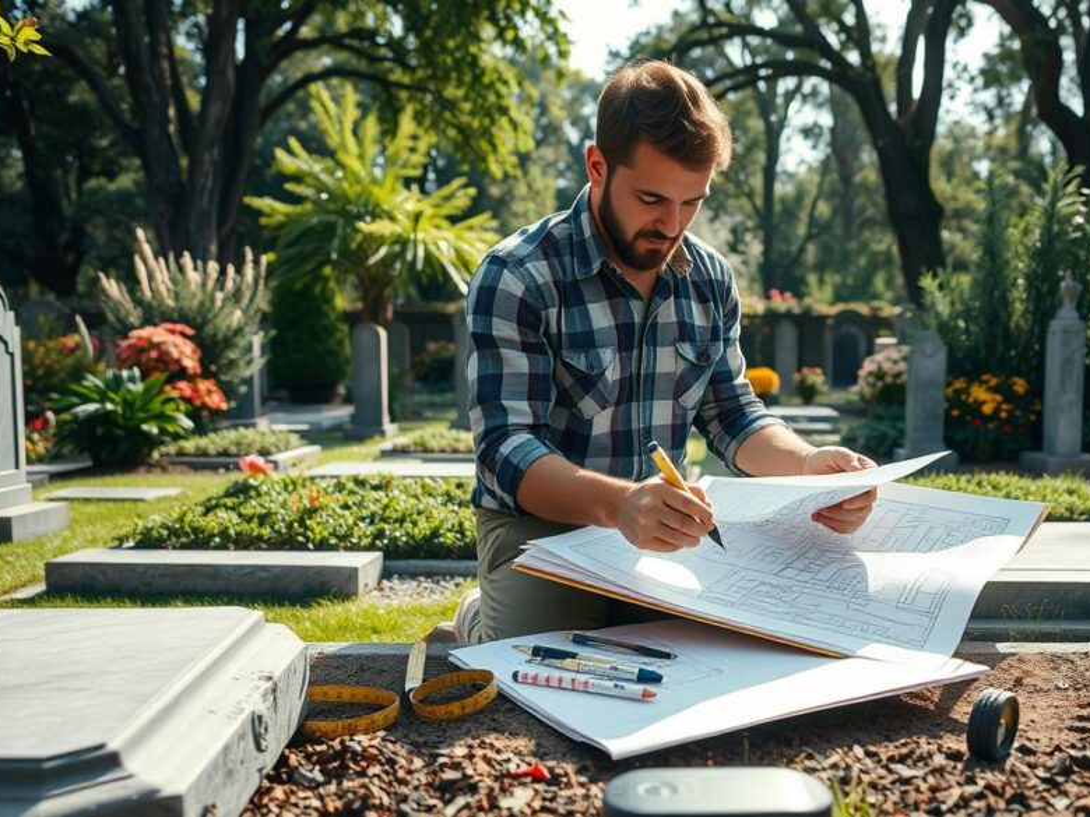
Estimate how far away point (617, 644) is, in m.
1.76
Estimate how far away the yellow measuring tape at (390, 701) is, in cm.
164.6
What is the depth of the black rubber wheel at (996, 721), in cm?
141.7
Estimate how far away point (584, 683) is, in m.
1.58
